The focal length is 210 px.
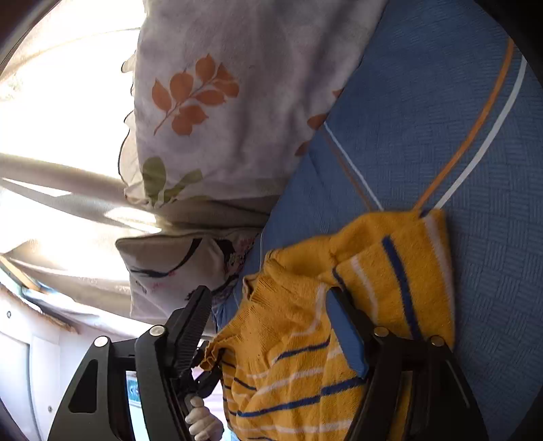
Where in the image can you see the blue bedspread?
(441, 119)

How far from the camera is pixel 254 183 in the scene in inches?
11.04

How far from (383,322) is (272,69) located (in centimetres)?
19.6

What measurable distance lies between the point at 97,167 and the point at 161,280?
0.228m

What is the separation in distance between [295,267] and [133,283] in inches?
13.91

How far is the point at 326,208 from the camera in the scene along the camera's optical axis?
17.3 centimetres

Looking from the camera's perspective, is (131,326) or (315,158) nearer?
(315,158)

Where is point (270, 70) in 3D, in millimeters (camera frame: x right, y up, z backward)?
(2, 139, -137)

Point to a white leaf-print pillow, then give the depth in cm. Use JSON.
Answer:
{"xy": [231, 95], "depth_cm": 15.1}

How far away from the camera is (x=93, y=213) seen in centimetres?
29.3

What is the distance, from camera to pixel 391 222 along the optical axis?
9.6 cm

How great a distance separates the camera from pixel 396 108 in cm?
9.7

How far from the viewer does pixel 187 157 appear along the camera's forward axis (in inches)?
8.01

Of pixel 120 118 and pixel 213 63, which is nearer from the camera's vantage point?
pixel 213 63

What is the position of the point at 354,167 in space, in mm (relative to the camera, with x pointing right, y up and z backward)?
(64, 48, -139)

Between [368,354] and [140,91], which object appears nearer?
[368,354]

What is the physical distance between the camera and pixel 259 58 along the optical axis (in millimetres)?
125

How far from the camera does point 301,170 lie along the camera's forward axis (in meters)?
0.221

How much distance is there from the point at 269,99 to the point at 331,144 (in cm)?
7.0
